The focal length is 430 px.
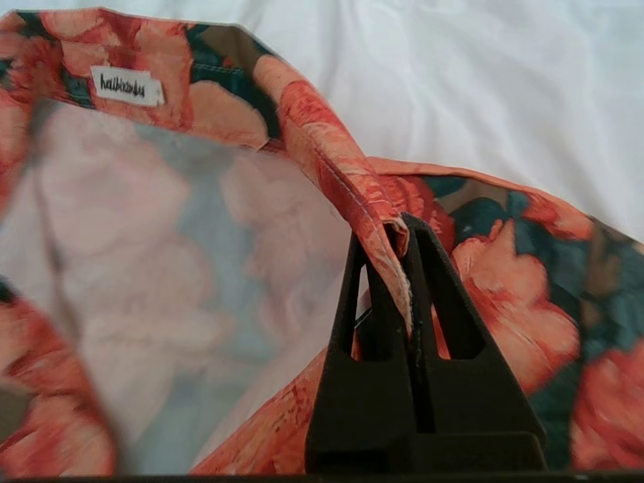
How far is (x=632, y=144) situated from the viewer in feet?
0.795

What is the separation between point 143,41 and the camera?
0.665 feet

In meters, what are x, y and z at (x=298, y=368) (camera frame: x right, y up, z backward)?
(-0.010, -0.060, -0.205)

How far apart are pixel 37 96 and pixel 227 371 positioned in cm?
20.3

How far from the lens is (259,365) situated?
0.207 meters

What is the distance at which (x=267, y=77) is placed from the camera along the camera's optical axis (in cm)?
16.9

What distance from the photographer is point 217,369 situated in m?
0.210

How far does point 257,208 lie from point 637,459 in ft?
0.686

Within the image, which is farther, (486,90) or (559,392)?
(486,90)

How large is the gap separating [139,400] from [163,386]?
12 mm

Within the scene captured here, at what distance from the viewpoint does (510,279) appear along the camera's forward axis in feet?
0.653

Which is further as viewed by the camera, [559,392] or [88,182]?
[88,182]

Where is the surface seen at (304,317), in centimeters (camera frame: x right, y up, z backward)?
(-0.8, -3.8, -21.7)

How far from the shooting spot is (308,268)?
22.2 centimetres

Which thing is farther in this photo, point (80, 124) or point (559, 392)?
point (80, 124)

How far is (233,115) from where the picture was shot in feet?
0.656

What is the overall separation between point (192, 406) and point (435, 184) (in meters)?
0.161

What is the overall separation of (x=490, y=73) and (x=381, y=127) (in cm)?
8.2

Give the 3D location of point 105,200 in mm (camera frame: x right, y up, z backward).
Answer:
(-122, 23, -255)

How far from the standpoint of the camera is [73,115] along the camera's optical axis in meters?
0.278

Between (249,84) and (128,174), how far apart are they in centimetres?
11.4
